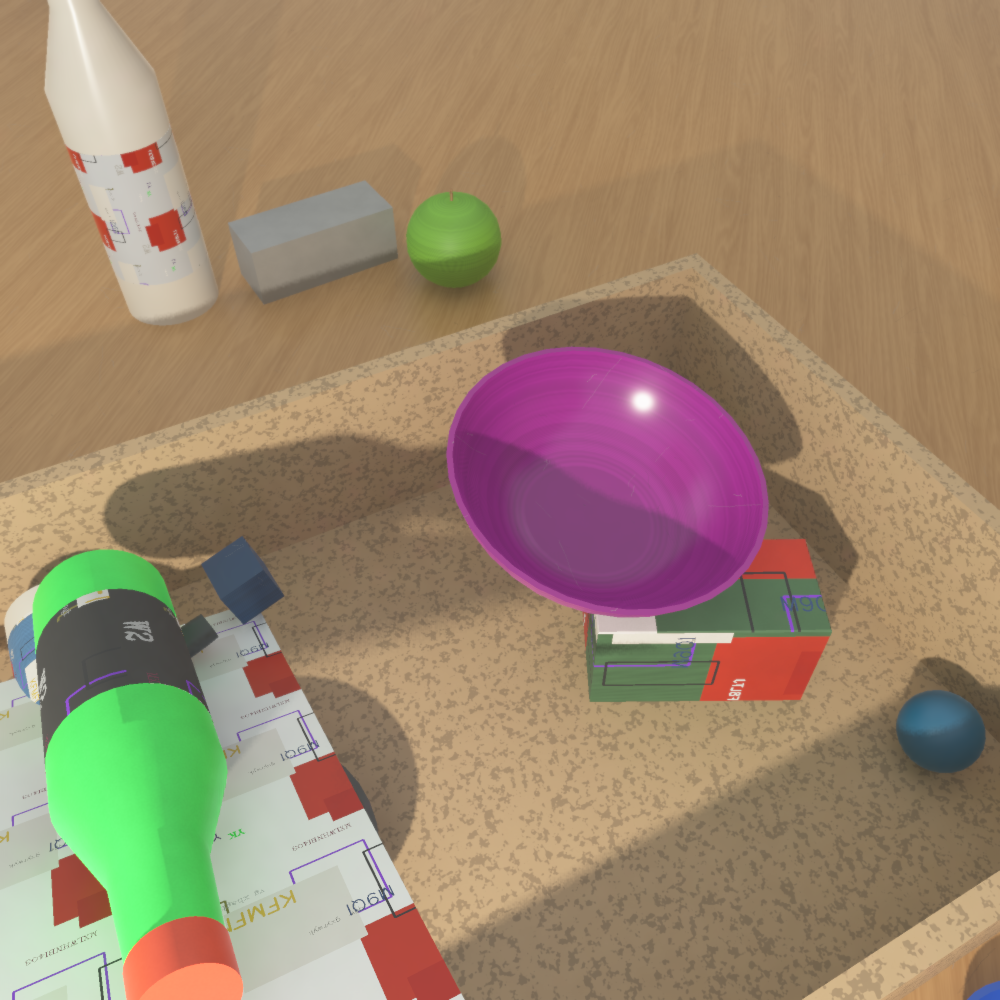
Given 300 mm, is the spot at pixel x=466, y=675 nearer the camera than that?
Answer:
Nope.
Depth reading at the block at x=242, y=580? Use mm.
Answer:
It's 473 mm away.
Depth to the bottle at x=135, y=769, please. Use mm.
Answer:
Looks like 303 mm.
